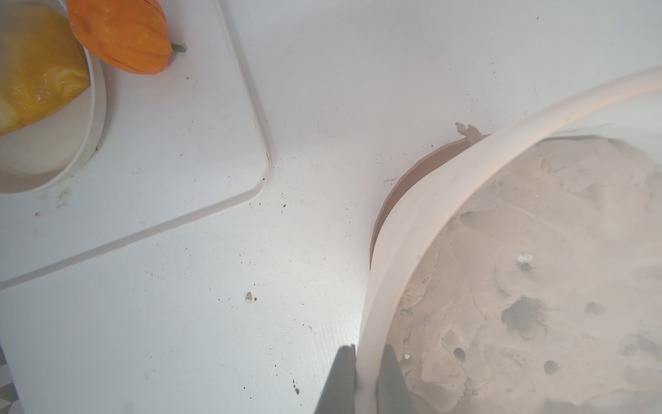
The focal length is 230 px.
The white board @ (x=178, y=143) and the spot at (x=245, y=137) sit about 0.070 meters from each other.
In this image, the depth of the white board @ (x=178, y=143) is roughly 0.226 meters.
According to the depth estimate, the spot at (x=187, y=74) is 0.220 meters from the camera.
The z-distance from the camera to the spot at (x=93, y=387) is 0.259 meters.
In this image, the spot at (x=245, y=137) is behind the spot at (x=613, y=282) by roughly 0.117 meters.
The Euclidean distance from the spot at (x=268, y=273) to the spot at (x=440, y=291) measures 0.167 meters.
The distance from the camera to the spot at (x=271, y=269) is 0.226 meters.
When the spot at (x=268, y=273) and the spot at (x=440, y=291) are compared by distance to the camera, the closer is the spot at (x=440, y=291).
